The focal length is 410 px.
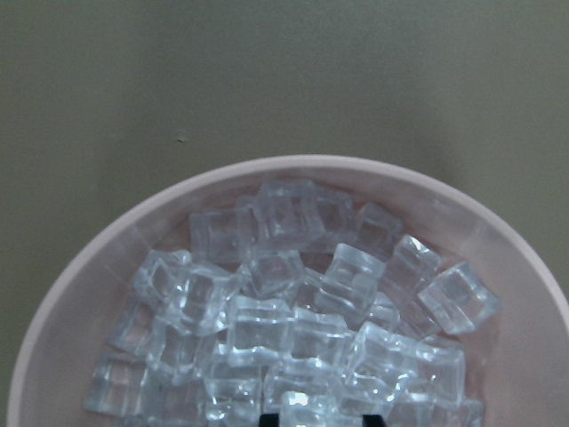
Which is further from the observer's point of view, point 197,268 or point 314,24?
point 314,24

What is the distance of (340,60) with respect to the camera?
216 millimetres

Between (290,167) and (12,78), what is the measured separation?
17.3cm

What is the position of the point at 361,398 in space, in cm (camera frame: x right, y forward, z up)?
(3.2, 17.4, -7.9)

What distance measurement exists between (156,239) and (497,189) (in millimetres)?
186

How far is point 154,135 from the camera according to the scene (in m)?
0.217

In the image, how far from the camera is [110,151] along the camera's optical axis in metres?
0.217

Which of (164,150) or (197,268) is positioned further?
(164,150)

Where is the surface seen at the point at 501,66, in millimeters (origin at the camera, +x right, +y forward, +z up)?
(117, 222, 79)

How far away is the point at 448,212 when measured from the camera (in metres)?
0.143

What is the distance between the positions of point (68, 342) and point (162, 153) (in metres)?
0.106

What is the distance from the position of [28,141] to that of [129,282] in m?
0.102

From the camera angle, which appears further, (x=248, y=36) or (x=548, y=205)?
(x=548, y=205)

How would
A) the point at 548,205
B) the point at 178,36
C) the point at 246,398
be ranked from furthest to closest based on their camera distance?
the point at 548,205
the point at 178,36
the point at 246,398

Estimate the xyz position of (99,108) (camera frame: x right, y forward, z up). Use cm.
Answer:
(-9.7, 21.4, 5.4)

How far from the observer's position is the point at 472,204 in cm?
13.0

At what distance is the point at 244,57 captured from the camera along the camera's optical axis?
21.4 centimetres

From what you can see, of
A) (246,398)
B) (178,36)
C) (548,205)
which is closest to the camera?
(246,398)

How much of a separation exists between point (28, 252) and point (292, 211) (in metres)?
0.155

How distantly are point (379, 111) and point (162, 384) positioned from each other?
0.170 meters

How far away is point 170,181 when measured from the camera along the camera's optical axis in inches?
8.73

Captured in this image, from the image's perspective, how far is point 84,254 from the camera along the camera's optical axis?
123mm

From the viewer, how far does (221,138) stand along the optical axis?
0.219 metres
